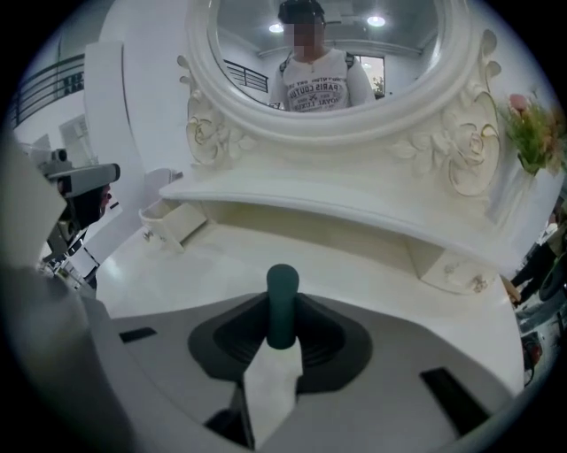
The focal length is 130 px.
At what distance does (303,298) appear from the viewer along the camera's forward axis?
88 millimetres

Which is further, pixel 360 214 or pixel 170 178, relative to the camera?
pixel 170 178

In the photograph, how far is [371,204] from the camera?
0.127 m

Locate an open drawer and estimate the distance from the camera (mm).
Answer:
(177, 223), 208 mm

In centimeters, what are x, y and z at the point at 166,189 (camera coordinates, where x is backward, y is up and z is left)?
(-25.3, 9.1, 28.2)

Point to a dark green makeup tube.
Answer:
[283, 297]

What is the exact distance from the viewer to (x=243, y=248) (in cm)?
21.9

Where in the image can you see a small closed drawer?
[454, 270]

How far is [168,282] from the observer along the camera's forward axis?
16.9 cm

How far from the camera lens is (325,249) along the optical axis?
20.3 cm

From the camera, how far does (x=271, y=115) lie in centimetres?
17.9

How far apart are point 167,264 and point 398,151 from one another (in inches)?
16.73

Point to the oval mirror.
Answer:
(328, 54)

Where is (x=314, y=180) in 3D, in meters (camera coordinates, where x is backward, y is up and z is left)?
(-0.195, 0.073, -0.047)

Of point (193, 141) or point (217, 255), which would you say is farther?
point (193, 141)

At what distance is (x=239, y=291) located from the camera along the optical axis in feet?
0.530

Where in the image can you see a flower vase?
(532, 133)

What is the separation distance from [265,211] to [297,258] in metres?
0.139

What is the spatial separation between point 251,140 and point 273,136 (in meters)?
0.057

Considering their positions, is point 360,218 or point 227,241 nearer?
point 360,218

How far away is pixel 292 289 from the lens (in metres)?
0.099

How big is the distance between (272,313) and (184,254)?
0.214 m
